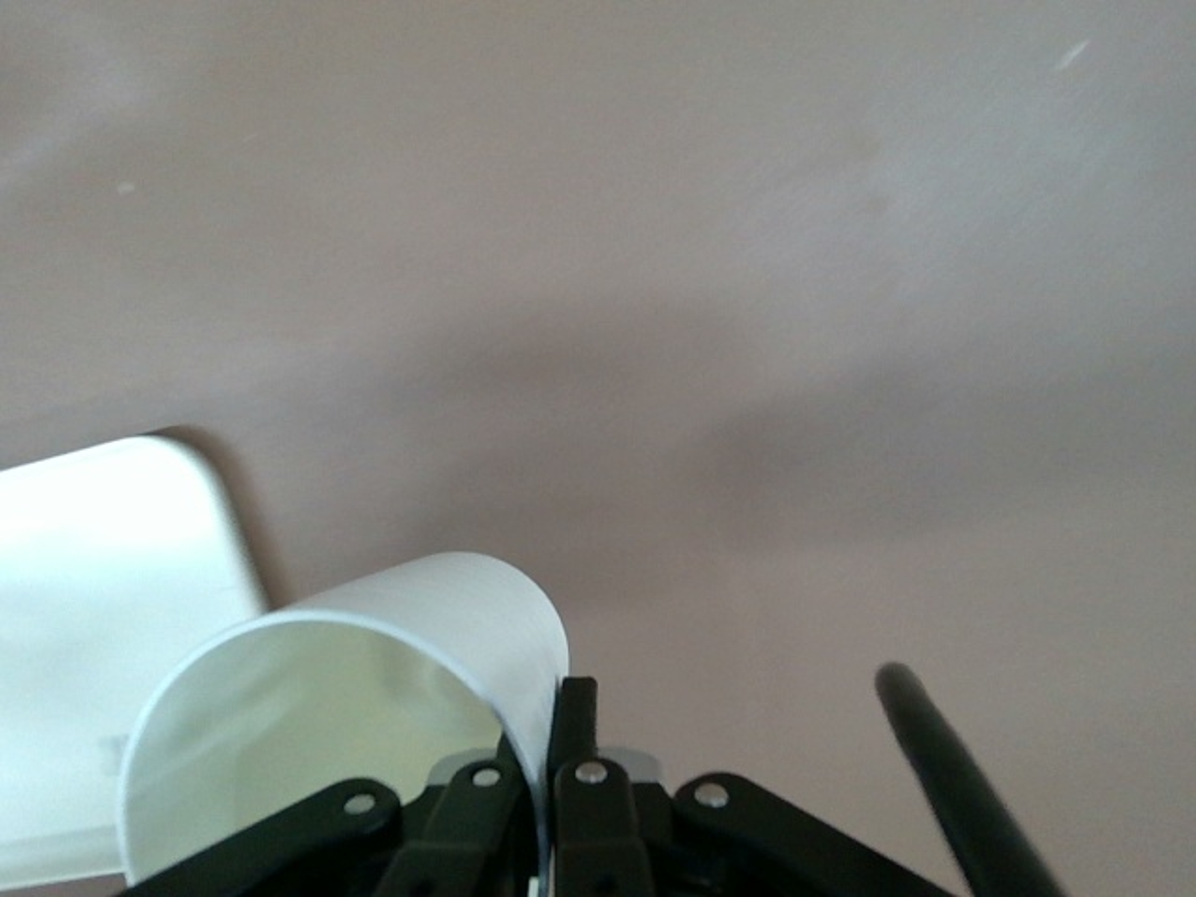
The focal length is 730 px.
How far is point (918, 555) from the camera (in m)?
0.302
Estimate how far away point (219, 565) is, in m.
0.348
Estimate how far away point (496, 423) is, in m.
0.317
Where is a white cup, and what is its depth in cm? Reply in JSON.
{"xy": [404, 668], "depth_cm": 19.6}
